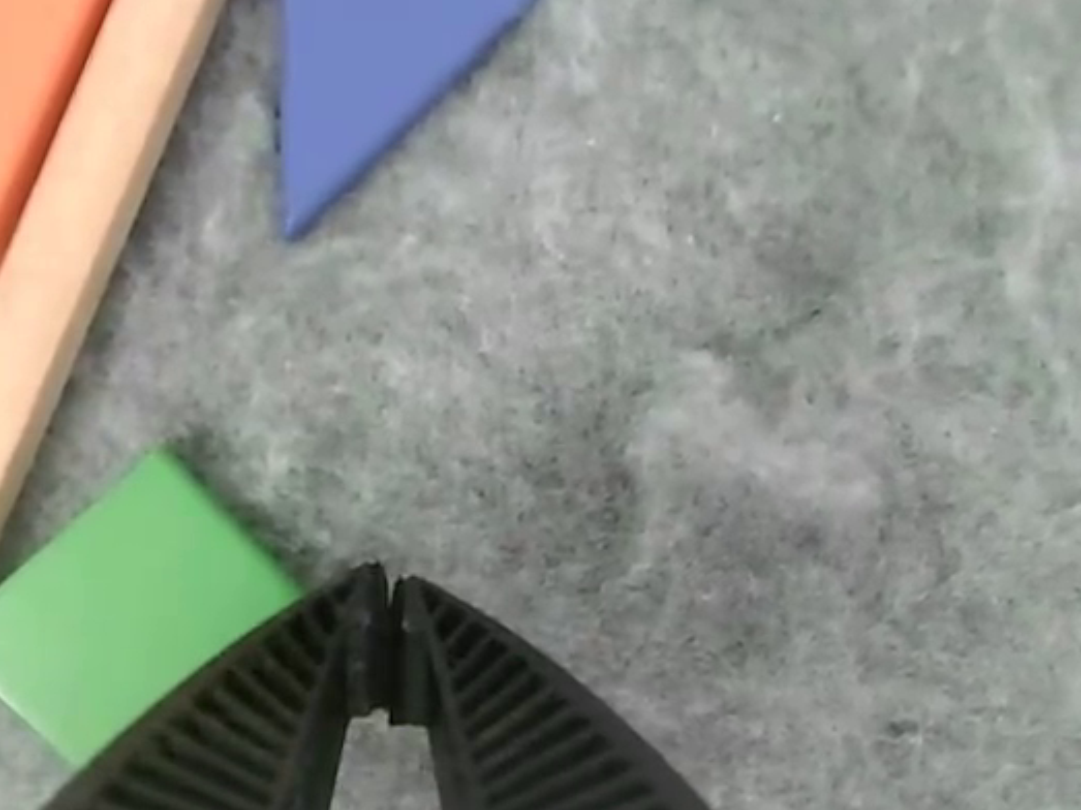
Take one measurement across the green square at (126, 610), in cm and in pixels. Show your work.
Actual span ~ 3.5 cm
Edges: (14, 709), (233, 517)
Span in pixels = sqrt((233 - 14)**2 + (709 - 517)**2) = 291 px
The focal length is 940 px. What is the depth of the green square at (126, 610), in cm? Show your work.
Distance = focal length * actual span / span in pixels = 940 * 3.5 / 291 = 11.3 cm
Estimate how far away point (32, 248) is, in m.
0.12
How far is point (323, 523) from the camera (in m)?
0.13
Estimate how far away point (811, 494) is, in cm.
13.7
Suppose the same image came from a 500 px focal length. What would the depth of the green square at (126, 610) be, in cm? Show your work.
Distance = focal length * actual span / span in pixels = 500 * 3.5 / 291 = 6.0 cm
